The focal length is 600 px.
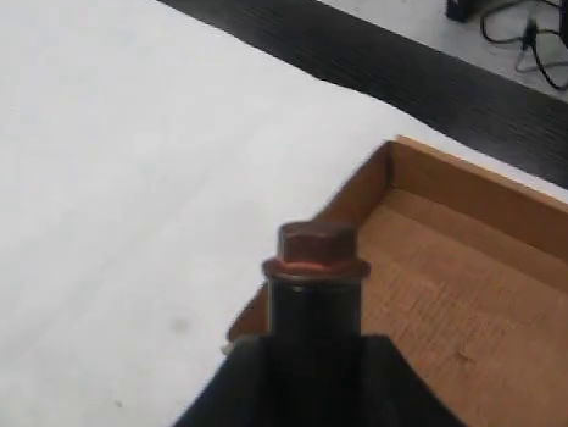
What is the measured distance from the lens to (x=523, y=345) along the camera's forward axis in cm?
29.1

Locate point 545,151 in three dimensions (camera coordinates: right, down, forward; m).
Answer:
(0.155, -0.036, 0.347)

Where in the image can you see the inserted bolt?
(318, 255)

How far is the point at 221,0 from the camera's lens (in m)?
0.479

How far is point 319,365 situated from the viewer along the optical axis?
0.353 ft

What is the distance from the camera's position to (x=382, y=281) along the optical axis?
0.324 m

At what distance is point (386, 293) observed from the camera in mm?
320

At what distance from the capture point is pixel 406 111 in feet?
1.258

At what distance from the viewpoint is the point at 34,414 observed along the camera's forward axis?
325mm

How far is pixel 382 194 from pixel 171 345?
148 millimetres

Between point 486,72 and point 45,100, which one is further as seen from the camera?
point 45,100

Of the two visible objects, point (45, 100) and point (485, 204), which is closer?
point (485, 204)

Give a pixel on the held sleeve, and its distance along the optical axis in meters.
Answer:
(315, 339), 0.107 meters

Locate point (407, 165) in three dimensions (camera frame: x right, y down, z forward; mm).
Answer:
(71, -28, 340)

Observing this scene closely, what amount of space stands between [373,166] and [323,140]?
5.3 centimetres

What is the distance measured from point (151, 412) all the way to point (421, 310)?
0.149 metres

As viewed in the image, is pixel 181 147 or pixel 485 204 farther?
pixel 181 147

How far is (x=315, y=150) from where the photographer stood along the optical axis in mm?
381

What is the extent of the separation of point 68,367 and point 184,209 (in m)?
0.111
